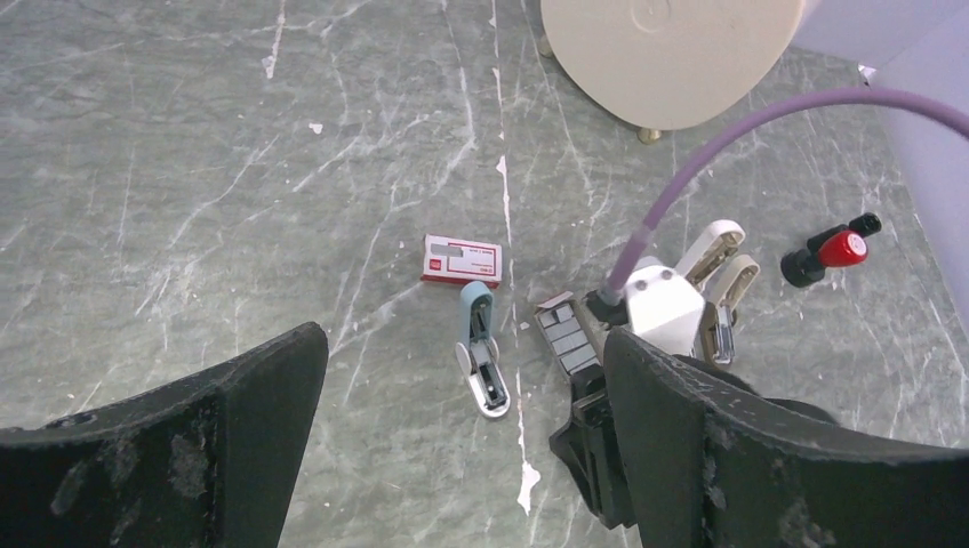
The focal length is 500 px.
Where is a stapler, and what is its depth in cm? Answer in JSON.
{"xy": [475, 348], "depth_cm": 39.5}
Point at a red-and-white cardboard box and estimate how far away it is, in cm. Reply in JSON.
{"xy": [462, 262], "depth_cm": 42.4}
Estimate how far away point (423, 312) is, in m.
0.415
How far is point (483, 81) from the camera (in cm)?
52.5
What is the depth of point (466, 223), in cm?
45.7
